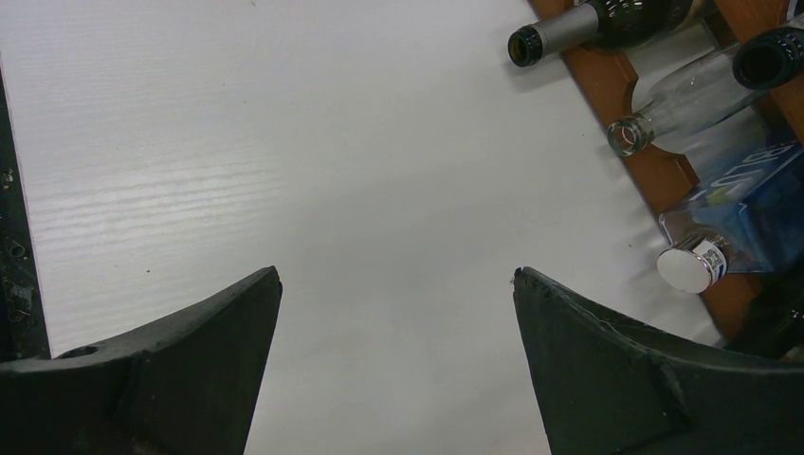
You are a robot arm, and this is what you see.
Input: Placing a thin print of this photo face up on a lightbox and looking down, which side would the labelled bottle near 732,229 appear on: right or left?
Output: right
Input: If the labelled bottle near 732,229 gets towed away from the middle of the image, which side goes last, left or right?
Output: left
